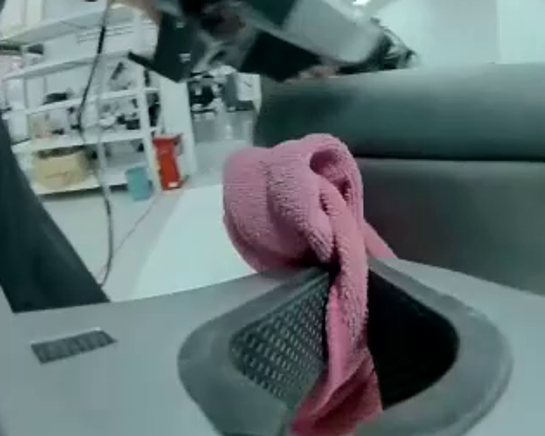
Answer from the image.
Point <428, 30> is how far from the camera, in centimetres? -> Approximately 284 centimetres
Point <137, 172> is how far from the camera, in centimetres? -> Approximately 254 centimetres
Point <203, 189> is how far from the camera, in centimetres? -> Approximately 279 centimetres
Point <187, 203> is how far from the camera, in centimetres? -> Approximately 253 centimetres
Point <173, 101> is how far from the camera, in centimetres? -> Approximately 282 centimetres
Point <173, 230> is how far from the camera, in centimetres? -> Approximately 213 centimetres
